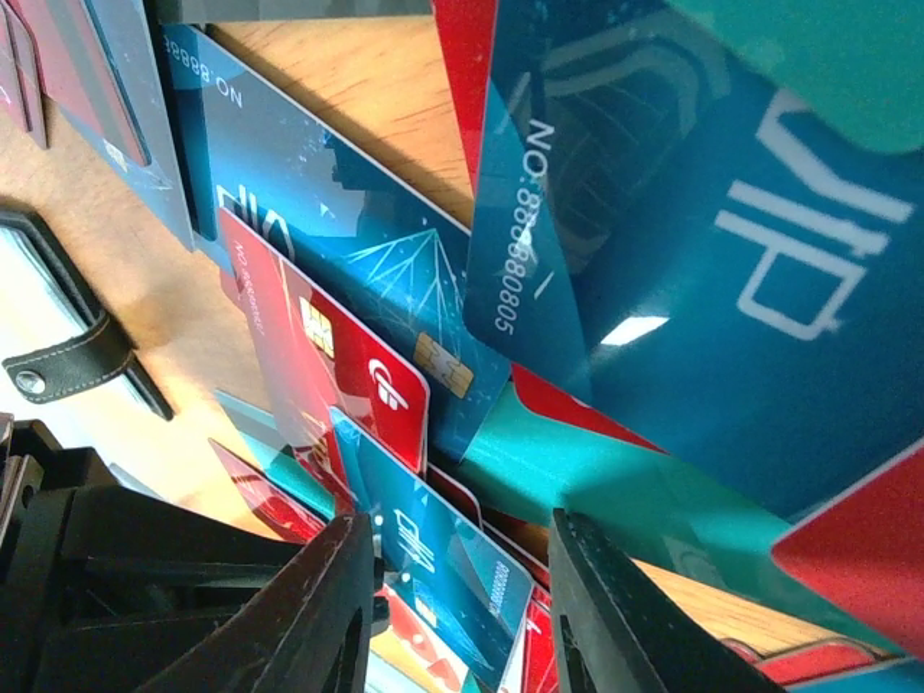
Query: Which side of centre would the red VIP card located at [855, 552] appear on in a copy of this photo wrongly mirrored left-to-right once, right or left?
Result: Left
Query: To tow the red VIP card located at [855, 552] farther from the blue credit card located at [695, 259], which way should the robot drag it, left or right?
Result: Right
Query: If the two vertical halves of the frame changed places, would the blue credit card located at [695, 259] be found to the right of the centre line?
Result: No
